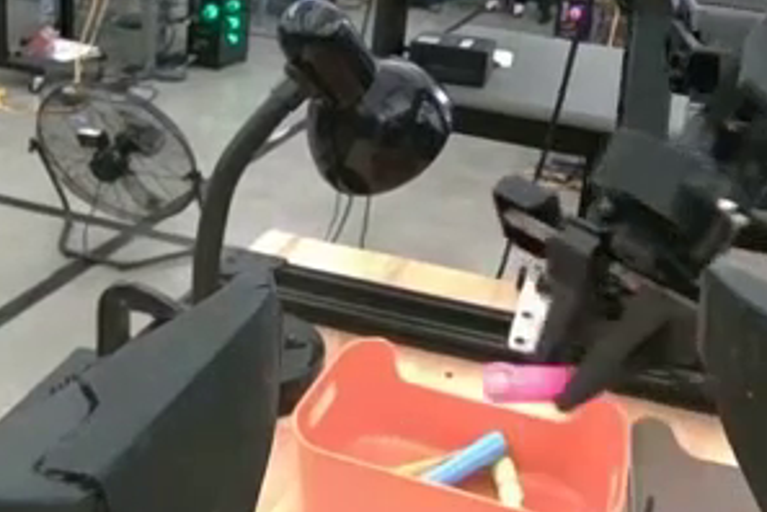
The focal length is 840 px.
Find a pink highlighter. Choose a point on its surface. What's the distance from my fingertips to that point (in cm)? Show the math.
Where the fingertips would meet: pixel (484, 300), depth ≈ 11.0 cm
Pink highlighter: pixel (512, 381), depth ≈ 43.4 cm
Ahead = object depth - fingertip depth = 43.4 - 11.0 = 32.4 cm
Right of the fingertips ≈ 4.5 cm
Down from the fingertips ≈ 9.9 cm
Straight-line distance = √(ahead² + right² + down²) = √(32.4² + 4.5² + 9.9²) = 34.2 cm
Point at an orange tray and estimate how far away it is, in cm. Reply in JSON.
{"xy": [375, 420], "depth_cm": 62.3}
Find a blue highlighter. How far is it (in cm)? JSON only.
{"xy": [489, 446], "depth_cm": 58.9}
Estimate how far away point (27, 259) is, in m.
2.804
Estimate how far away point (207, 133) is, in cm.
389.8
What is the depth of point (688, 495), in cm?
57.0
